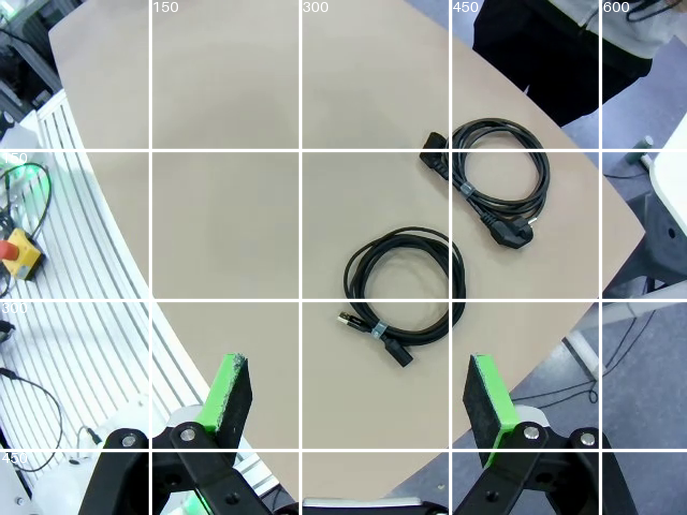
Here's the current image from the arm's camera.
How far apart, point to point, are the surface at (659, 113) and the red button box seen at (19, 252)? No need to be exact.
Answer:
2.75 m
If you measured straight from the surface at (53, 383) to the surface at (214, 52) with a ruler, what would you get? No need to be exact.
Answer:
0.68 m
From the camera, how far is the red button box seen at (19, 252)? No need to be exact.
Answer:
0.57 m
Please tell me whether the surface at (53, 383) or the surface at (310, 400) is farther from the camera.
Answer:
the surface at (53, 383)
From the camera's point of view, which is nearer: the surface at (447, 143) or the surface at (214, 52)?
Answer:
the surface at (447, 143)
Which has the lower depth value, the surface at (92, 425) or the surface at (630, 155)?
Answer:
the surface at (92, 425)
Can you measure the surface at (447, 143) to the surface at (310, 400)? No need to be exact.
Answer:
0.36 m
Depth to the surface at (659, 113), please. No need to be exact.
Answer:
1.54 m
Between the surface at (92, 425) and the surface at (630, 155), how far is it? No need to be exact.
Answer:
2.17 m
